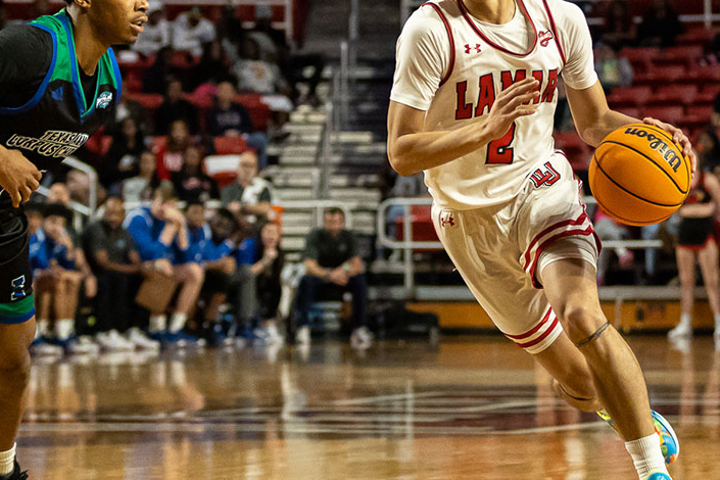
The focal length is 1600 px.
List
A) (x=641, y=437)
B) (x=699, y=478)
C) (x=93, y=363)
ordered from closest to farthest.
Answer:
(x=641, y=437) < (x=699, y=478) < (x=93, y=363)

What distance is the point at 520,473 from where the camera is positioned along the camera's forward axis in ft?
19.5

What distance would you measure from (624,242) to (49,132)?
11.4 meters

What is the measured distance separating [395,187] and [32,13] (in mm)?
5098

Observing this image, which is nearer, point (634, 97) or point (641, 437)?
point (641, 437)

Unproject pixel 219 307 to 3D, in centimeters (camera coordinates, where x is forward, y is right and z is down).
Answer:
(1575, -138, 67)

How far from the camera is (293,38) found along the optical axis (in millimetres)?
20640

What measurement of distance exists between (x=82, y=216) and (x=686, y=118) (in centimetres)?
645

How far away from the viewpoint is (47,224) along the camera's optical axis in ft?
46.4

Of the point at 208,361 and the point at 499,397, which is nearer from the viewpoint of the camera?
the point at 499,397

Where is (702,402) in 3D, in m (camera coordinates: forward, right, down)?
(8.56, 1.81, 0.86)

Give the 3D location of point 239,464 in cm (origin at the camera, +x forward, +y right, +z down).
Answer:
(633, -47, 88)

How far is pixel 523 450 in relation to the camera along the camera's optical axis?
6.61 metres

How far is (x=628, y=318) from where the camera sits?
1611cm

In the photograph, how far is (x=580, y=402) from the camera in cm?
531

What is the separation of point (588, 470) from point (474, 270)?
118 centimetres

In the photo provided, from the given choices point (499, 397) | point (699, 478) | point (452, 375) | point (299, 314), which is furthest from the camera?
point (299, 314)

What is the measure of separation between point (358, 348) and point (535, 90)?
10.1m

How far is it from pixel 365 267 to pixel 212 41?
3477 millimetres

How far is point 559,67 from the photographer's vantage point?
5.07m

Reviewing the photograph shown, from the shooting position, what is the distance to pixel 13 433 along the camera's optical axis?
5.19m

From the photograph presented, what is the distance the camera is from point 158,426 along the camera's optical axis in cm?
788

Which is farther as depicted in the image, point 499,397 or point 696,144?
point 696,144
